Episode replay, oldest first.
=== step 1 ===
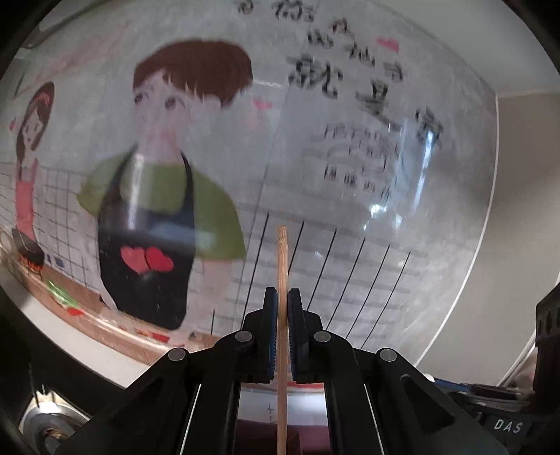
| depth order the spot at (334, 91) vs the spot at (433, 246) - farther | the spot at (433, 246) |
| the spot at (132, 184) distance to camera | 21.6 centimeters |
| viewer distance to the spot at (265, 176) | 22.7 centimeters |
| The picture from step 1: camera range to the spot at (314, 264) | 26.0 centimeters |
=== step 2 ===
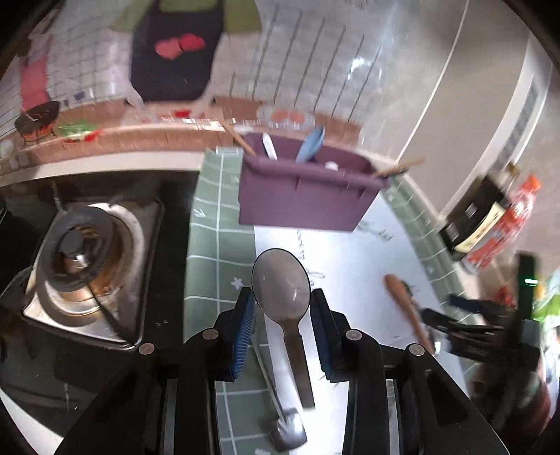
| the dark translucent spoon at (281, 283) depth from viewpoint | 12.1 centimeters |
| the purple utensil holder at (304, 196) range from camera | 26.2 centimeters |
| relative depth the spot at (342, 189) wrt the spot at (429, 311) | 6.5 centimeters |
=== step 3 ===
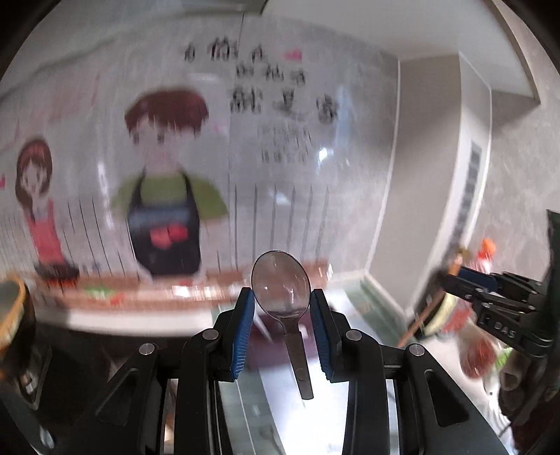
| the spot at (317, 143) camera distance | 41.9 centimeters |
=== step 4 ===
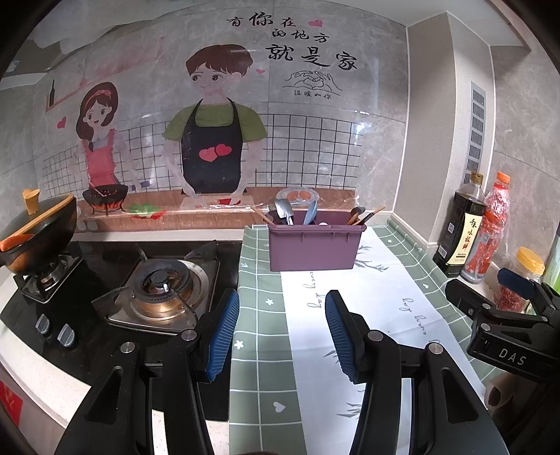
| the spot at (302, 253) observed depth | 42.3 centimeters |
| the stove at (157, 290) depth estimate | 32.6 centimeters |
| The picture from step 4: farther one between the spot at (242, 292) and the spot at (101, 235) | the spot at (101, 235) |
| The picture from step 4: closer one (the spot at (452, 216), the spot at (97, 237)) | the spot at (452, 216) |
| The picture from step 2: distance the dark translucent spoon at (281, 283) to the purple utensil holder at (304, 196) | 16.3 centimeters |
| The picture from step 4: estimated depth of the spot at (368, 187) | 58.6 centimeters |
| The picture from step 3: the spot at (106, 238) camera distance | 36.5 centimeters |
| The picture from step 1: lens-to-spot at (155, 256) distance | 24.3 centimeters |
